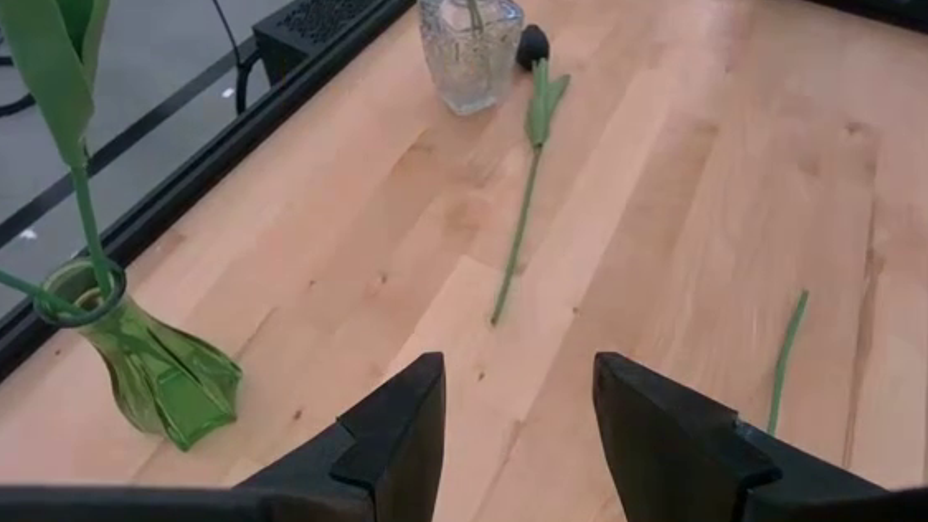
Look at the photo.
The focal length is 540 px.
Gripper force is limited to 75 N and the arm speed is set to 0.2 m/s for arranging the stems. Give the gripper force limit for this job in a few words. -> 75 N
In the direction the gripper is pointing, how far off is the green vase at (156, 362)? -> 5.8 in
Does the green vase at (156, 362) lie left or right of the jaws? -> left
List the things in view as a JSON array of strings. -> ["green glass vase", "clear textured glass vase", "artificial flower with a dark head", "green stems", "green leaves", "wooden tabletop", "black gripper fingers", "black box with a perforated surface", "black cable"]
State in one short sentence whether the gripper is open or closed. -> The gripper is open.
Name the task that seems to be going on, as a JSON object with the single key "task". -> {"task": "putting artificial flowers into vases"}
